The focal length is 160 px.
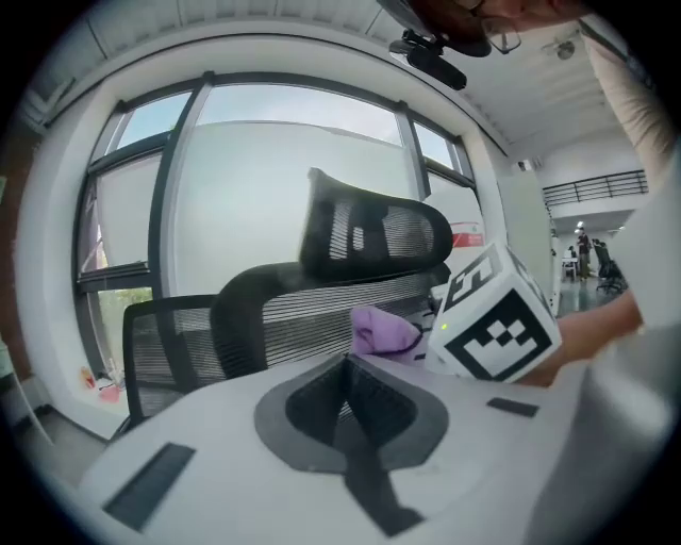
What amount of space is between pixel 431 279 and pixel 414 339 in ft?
0.883

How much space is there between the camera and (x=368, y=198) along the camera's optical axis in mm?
294

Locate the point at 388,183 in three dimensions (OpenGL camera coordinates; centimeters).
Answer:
(35.2, 66.9, -109.5)

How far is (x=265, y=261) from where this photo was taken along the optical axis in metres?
0.850

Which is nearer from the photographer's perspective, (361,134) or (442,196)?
(442,196)

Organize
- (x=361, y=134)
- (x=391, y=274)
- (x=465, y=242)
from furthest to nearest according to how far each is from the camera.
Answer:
1. (x=361, y=134)
2. (x=465, y=242)
3. (x=391, y=274)

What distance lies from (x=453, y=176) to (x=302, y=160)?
1496 millimetres

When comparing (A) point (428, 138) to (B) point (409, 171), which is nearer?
(B) point (409, 171)

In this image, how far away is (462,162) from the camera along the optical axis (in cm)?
146.2

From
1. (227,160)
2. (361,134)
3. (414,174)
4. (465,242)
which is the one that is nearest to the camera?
(465,242)

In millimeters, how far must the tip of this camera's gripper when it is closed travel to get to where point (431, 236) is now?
330

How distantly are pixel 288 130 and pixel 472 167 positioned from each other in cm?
201.0

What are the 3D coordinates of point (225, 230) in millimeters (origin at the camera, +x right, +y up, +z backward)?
(-652, 232, -761)

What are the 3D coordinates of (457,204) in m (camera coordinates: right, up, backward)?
(0.480, 0.281, -0.558)

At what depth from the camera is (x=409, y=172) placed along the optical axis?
1165 mm

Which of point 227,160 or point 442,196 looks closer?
point 442,196

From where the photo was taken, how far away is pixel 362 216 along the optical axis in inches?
11.39

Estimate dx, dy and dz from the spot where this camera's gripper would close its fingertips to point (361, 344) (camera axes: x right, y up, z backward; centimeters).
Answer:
(1.3, -2.6, -5.5)

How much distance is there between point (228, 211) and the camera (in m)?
0.755

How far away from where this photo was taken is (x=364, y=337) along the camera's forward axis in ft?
0.537

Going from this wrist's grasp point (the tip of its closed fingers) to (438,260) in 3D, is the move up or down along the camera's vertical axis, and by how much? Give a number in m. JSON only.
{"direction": "up", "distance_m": 0.081}

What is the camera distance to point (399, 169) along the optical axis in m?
1.131

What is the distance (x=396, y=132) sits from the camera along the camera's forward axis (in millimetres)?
1137

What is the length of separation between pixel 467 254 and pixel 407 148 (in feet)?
3.867

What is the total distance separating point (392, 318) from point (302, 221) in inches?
34.04

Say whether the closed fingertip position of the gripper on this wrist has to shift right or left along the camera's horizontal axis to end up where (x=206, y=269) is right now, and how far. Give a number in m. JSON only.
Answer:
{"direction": "left", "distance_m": 0.768}

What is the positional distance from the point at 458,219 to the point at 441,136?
1.839 meters
